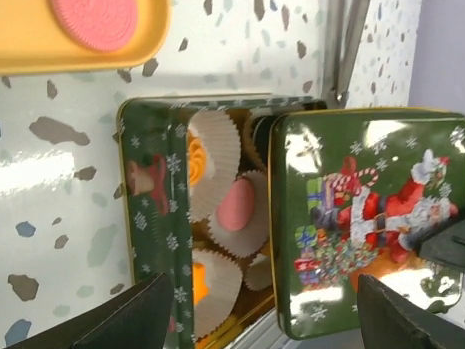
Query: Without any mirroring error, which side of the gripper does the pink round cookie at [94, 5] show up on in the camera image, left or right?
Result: left
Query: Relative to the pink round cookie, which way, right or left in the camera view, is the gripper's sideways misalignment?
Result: right
